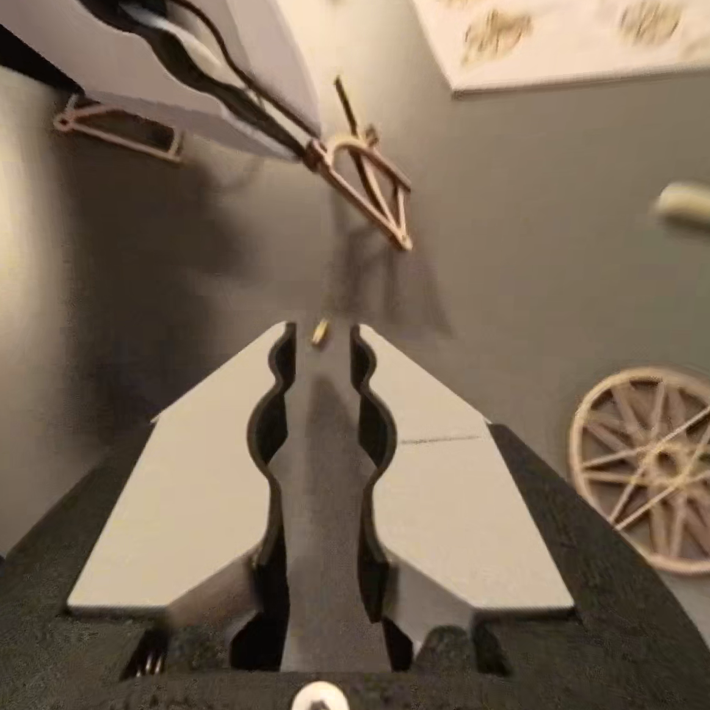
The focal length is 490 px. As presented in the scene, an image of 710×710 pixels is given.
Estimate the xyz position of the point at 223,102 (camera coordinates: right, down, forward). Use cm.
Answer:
(-3.6, -6.7, 13.1)

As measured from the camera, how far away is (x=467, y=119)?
0.711 feet

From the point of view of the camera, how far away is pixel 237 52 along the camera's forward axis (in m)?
0.123

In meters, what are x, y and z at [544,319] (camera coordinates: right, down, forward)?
(0.068, -0.012, 0.186)

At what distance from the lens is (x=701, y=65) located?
250 mm

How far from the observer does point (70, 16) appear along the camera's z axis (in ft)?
0.420

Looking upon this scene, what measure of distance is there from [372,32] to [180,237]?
134 mm

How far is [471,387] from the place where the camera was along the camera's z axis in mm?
172

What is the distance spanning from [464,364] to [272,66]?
108mm

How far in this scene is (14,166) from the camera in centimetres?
17.5

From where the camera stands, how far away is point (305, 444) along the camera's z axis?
0.156 m

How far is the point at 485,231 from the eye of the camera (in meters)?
0.197

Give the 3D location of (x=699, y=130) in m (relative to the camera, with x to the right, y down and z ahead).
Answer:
(0.152, -0.099, 0.234)

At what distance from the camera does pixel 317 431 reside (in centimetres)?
15.8

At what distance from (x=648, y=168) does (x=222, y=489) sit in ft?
0.744
